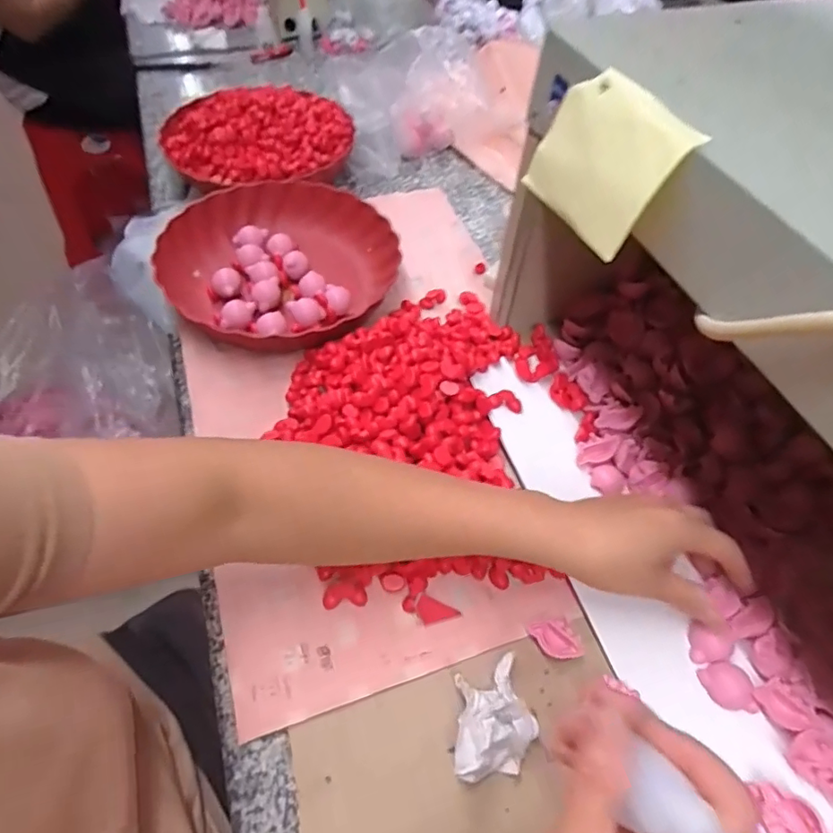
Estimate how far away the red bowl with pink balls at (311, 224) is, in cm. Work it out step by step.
Edges: (151, 262), (401, 262)
True span ≈ 26.5 cm
Apparent span = 401 - 151 = 250 px
Focal length ≈ 540 px
Depth = focal length · true span / apparent span = 540 · 26.5 / 250 = 57.2 cm
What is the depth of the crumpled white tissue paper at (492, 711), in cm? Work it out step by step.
Edges: (510, 652), (509, 776)
True span ≈ 8.0 cm
Apparent span = √((510 - 509)² + (776 - 652)²) = 124 px
Depth = focal length · true span / apparent span = 540 · 8.0 / 124 = 34.8 cm
